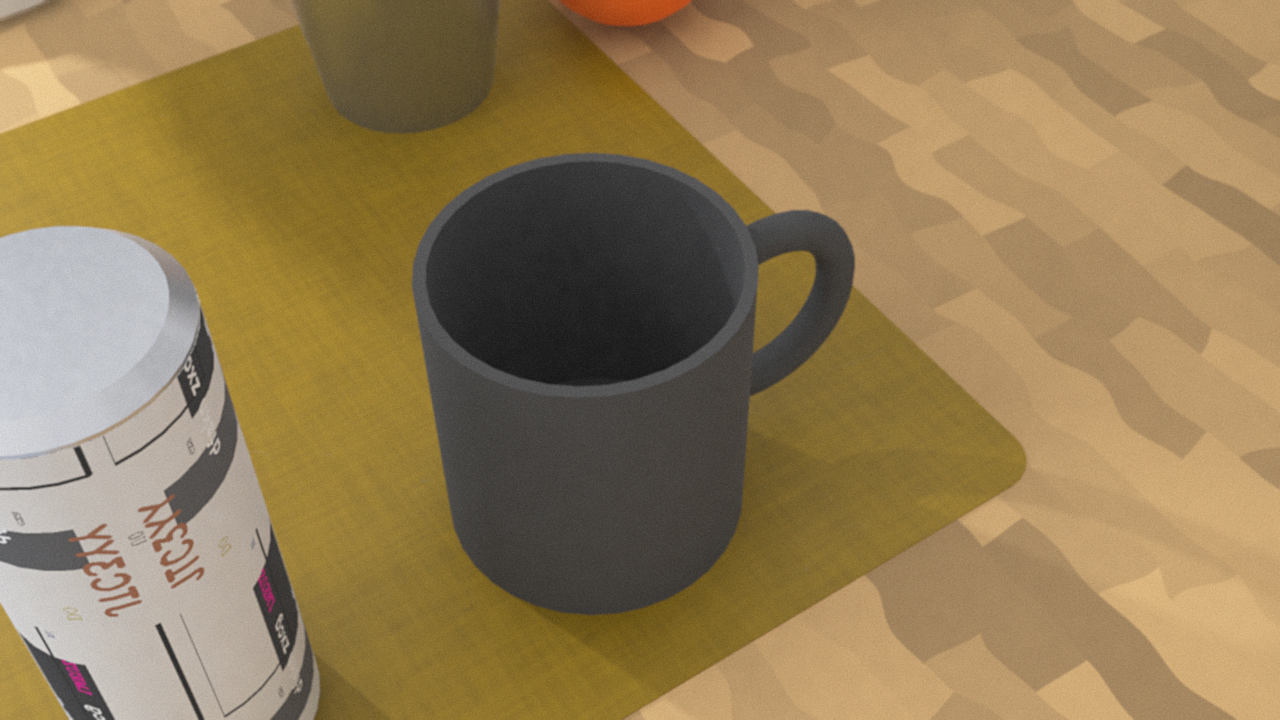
(1) Which is the more distant of the surface at (224, 645) and the mug near (595, 315)?
Solution: the mug near (595, 315)
(2) Which is the more distant of the surface at (670, 416) and the surface at (616, 235)?
Solution: the surface at (616, 235)
(3) Which is the more distant of the surface at (926, 509) and the surface at (172, 666)?
Solution: the surface at (926, 509)
(4) Which is the more distant of the surface at (859, 271) and the surface at (627, 508)?
Solution: the surface at (859, 271)
(5) Roughly how far is the surface at (926, 509) from the mug near (595, 315) in the actual scene?
Solution: 10.0 centimetres
